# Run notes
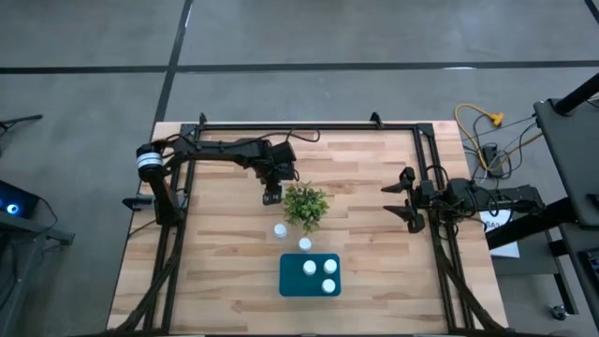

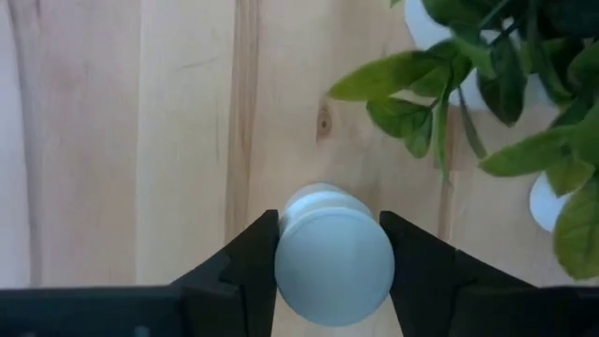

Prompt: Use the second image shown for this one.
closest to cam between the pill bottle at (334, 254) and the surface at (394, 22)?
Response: The pill bottle at (334, 254).

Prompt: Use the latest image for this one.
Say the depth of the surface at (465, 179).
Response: 164 mm.

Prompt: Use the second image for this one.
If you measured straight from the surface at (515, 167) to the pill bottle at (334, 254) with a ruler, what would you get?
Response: 49 mm.

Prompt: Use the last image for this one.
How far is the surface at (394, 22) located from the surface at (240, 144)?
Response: 99 mm.

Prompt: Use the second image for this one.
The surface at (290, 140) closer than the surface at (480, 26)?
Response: No.

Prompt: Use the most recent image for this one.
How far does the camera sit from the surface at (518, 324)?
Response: 45 mm.

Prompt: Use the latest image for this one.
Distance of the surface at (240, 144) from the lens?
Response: 151 mm.

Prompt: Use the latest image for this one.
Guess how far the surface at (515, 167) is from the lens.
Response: 69 mm.

